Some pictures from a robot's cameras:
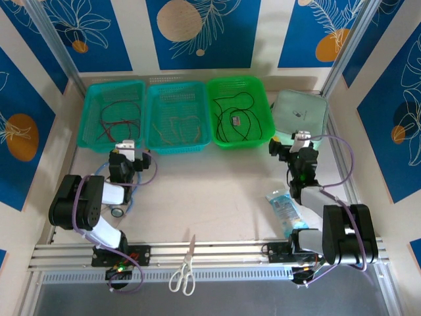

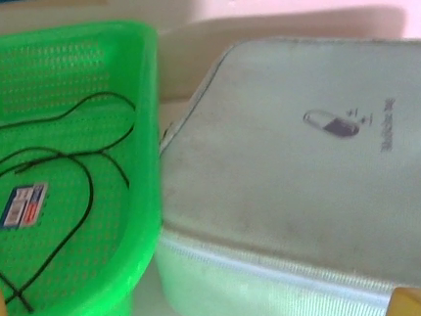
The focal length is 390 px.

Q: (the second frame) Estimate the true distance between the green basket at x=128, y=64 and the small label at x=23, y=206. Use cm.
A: 18.9
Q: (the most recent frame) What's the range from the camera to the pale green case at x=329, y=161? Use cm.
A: 22.7
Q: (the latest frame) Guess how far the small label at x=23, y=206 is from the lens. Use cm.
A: 33.3
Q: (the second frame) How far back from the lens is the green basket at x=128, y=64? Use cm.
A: 42.4
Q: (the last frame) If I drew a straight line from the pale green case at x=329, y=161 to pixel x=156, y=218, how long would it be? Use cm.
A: 10.8
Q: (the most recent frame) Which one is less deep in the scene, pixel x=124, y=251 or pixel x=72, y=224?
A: pixel x=124, y=251
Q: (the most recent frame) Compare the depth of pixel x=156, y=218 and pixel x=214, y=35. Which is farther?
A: pixel x=214, y=35
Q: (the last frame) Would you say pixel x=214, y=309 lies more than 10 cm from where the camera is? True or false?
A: true
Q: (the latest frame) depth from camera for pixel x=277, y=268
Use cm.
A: 17.2
